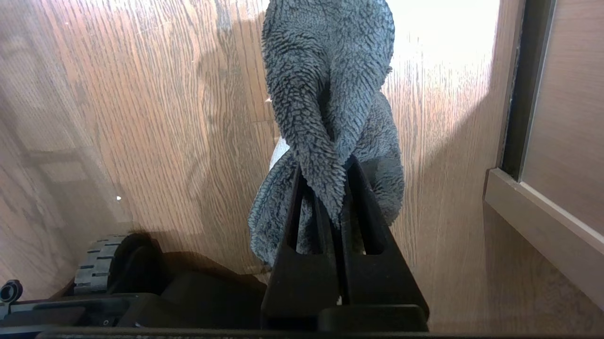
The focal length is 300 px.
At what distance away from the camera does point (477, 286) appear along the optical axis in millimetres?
596

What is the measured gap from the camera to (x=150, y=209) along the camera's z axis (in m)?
0.520

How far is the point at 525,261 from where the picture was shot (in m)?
0.571

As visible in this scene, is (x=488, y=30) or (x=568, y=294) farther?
(x=568, y=294)

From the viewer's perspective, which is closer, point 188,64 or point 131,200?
point 188,64

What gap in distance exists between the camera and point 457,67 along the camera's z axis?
430 millimetres

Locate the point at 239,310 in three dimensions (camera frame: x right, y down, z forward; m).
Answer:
(-0.096, 0.233, 0.487)

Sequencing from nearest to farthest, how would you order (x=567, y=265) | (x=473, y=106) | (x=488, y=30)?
(x=567, y=265) < (x=488, y=30) < (x=473, y=106)

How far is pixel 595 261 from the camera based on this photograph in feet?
0.983

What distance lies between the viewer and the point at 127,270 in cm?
45.4

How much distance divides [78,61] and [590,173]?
649 millimetres

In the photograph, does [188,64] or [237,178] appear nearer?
[188,64]

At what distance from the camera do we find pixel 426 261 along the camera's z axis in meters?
0.568

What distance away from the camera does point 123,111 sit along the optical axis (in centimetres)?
45.3

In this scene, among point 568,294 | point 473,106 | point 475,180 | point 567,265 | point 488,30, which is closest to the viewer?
point 567,265

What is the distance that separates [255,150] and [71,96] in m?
0.280

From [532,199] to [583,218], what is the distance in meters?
0.065

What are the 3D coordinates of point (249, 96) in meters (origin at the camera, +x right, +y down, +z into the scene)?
(-0.073, -0.104, 0.444)

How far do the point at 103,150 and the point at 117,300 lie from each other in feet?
0.777

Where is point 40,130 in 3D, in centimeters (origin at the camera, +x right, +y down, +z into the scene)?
(-40.0, -5.7, 46.6)

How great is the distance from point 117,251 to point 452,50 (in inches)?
22.46

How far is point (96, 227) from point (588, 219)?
2.331 ft

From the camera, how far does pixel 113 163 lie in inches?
19.16
